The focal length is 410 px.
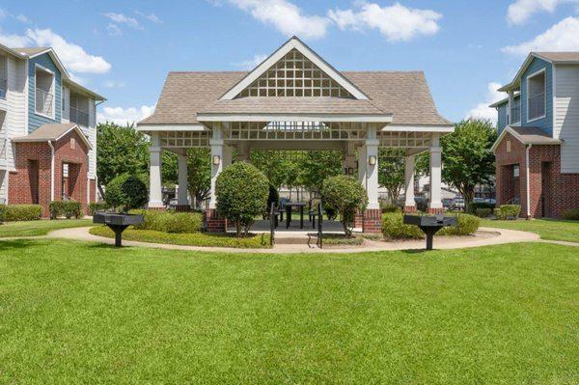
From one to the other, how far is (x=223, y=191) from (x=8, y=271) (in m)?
5.75

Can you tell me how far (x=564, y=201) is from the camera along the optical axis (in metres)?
22.5

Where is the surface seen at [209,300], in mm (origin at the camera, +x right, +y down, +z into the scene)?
(-1212, 1645, 6301)

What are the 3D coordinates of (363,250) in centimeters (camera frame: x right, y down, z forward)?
(193, 151, 1081)

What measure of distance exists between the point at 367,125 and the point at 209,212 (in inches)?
248

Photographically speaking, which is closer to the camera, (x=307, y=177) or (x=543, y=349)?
(x=543, y=349)

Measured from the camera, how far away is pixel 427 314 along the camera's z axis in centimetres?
584

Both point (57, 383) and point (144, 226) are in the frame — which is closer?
point (57, 383)

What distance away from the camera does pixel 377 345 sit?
4809 millimetres

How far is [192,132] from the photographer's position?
16641mm

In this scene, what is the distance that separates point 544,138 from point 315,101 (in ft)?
50.6

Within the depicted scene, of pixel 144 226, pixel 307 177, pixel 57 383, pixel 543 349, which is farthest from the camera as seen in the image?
pixel 307 177

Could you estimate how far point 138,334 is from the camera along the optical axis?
5023 mm

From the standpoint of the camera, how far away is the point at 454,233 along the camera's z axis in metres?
13.5

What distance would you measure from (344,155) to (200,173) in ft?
66.0

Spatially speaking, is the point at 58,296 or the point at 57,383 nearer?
the point at 57,383

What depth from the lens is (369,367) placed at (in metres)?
4.31

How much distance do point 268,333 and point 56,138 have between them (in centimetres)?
2113

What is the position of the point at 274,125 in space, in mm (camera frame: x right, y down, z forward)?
(-646, -2875, 17875)

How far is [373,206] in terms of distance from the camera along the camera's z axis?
14531mm

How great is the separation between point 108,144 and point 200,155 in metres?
10.4

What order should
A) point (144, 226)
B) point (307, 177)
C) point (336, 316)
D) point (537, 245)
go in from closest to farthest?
point (336, 316) → point (537, 245) → point (144, 226) → point (307, 177)

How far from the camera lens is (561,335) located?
5.23 m
